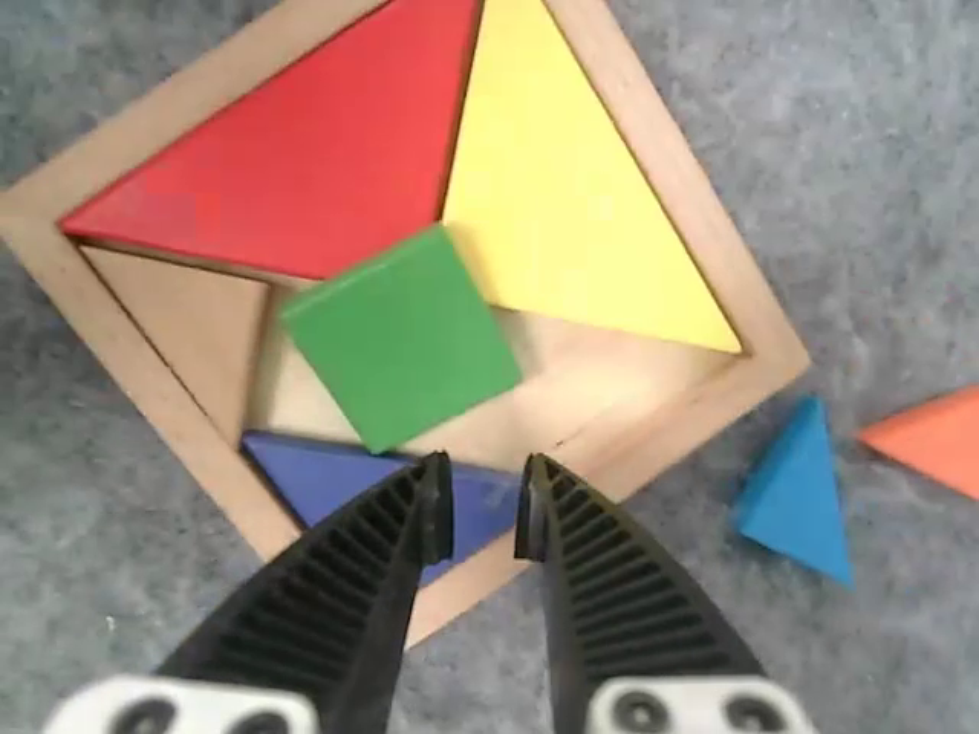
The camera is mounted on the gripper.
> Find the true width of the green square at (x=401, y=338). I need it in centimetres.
3.6 cm.
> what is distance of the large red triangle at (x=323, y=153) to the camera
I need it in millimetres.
132 mm.
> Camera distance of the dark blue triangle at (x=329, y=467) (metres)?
0.142 m.
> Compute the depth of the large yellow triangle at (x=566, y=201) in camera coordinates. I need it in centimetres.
14.0 cm.
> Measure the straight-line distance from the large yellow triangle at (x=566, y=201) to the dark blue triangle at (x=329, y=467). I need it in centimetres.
7.3 cm.
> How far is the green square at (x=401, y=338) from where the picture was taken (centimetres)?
13.6 cm.
